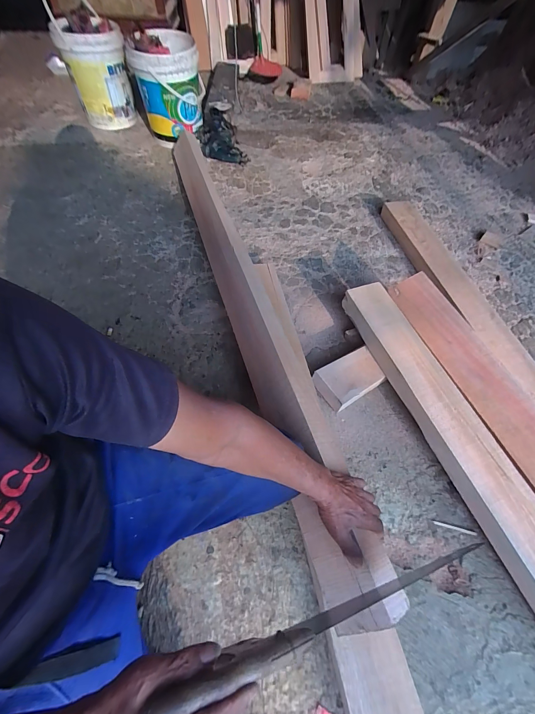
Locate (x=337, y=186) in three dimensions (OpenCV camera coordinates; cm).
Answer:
(34.8, -84.3, 148.6)

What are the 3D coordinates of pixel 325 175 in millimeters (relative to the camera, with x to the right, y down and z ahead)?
(292, -912, 1512)

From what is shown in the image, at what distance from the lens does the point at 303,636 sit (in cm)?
31.9

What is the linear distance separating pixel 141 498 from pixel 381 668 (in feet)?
1.682

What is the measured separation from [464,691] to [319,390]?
0.636 meters

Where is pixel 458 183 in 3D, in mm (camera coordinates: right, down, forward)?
(974, -884, 1533)

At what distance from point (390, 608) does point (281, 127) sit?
2061mm

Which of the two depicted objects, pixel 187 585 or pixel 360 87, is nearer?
pixel 187 585

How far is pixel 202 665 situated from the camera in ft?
0.949

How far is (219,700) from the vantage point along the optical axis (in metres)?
0.272

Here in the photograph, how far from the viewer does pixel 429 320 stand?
85.9cm

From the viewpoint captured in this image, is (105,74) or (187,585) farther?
(105,74)

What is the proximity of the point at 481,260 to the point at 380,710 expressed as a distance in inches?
54.99

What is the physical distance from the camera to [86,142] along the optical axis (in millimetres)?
1478

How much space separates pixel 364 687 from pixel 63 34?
2288mm

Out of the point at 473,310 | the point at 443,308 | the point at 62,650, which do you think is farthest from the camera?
the point at 473,310

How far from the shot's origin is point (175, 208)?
4.273 ft

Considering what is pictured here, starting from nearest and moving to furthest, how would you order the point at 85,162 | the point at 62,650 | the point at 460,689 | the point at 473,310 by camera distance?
the point at 62,650 < the point at 460,689 < the point at 473,310 < the point at 85,162

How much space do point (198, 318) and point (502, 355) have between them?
94.2cm

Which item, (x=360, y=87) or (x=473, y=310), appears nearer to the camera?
(x=473, y=310)

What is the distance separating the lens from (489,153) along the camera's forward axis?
5.581 feet

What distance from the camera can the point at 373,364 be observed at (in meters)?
0.856

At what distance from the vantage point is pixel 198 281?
1.081m
